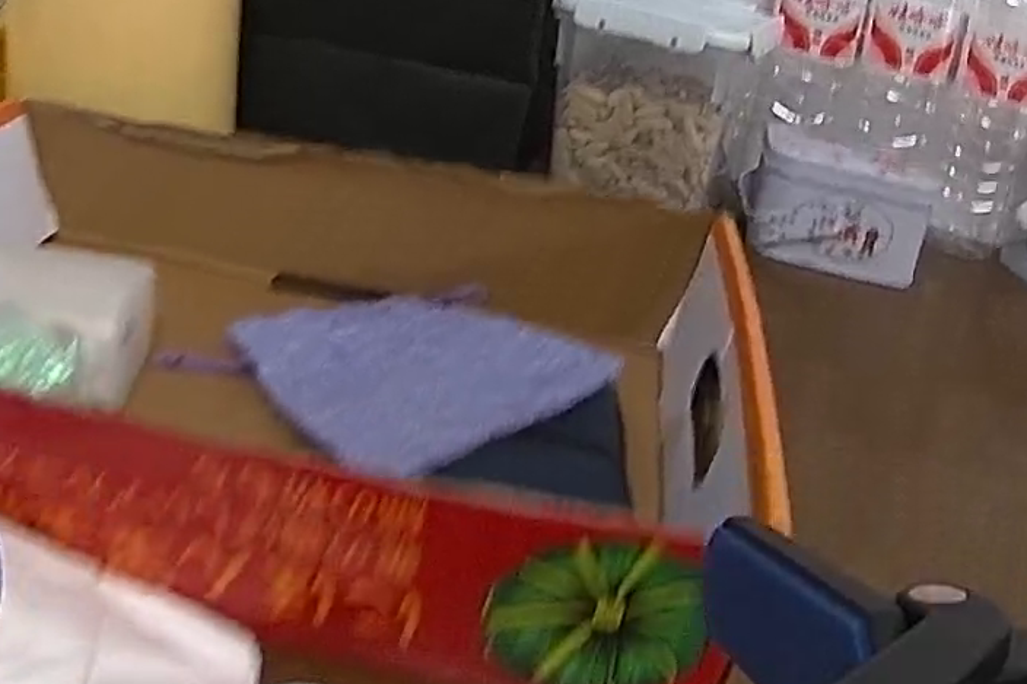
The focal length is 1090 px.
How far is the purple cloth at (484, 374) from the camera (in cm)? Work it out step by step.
Physical size ~ 12.4 cm
Edges: (275, 405), (617, 356)
Apparent size = sqrt((617 - 275)**2 + (405 - 356)**2) = 345 px
Distance = focal length * physical size / apparent size = 1090 * 12.4 / 345 = 39.2 cm
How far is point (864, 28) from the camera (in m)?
0.61
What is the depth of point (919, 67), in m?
0.60
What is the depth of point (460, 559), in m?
0.26
